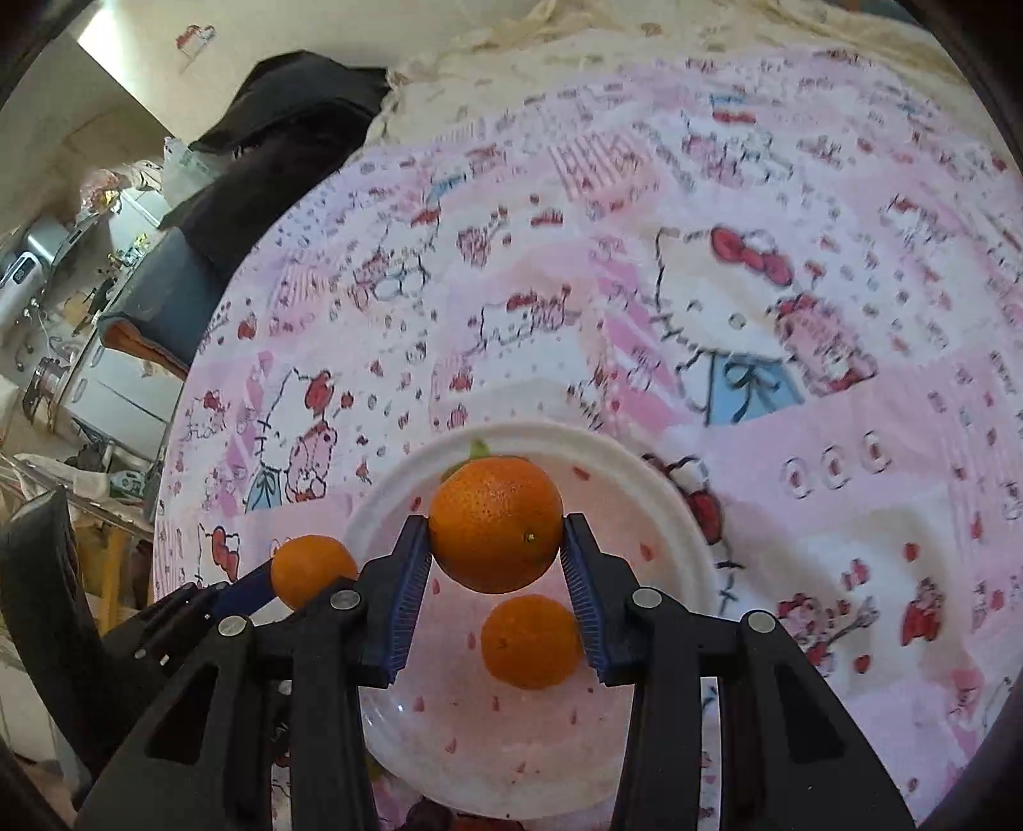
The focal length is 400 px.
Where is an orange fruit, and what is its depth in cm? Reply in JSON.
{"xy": [495, 518], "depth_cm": 10.4}
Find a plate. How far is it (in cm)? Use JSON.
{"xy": [491, 748], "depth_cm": 14.3}
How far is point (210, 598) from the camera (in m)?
0.14
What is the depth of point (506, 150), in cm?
36.2
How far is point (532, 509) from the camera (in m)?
0.11
